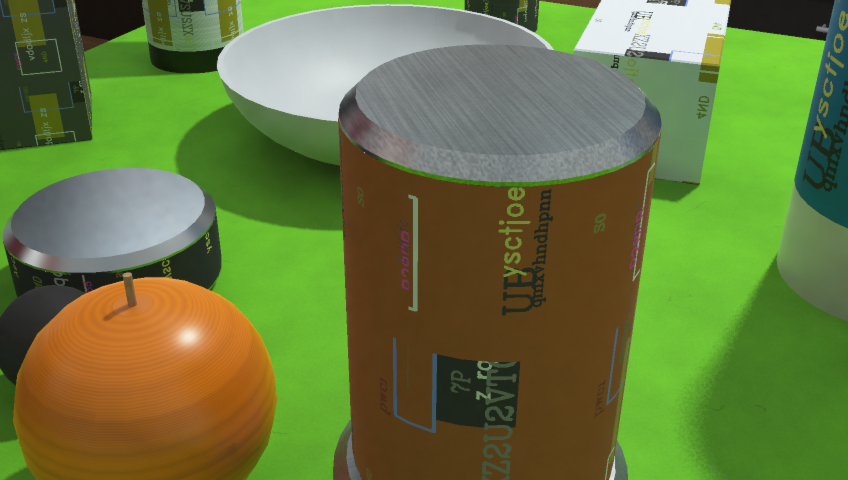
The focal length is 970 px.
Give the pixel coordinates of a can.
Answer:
(114,231)

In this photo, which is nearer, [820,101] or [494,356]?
[494,356]

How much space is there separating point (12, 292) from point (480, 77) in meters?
0.267

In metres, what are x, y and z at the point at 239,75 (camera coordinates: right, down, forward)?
(-0.102, -0.091, 0.534)

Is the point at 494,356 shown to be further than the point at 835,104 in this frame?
No

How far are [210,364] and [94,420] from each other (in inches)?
1.32

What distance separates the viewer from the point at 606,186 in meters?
0.199

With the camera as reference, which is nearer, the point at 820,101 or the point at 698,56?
the point at 820,101

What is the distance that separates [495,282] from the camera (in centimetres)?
20.4

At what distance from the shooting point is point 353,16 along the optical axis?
1.956 ft

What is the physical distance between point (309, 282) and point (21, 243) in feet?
0.381

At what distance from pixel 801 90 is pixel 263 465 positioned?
444 mm

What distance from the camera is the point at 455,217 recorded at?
198 millimetres

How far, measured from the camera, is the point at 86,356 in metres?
0.264

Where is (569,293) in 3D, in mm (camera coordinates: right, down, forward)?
(31, 12, 209)

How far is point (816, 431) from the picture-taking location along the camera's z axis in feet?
1.108

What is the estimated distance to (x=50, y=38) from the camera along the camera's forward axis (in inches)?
19.93

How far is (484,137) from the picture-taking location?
20.1 cm
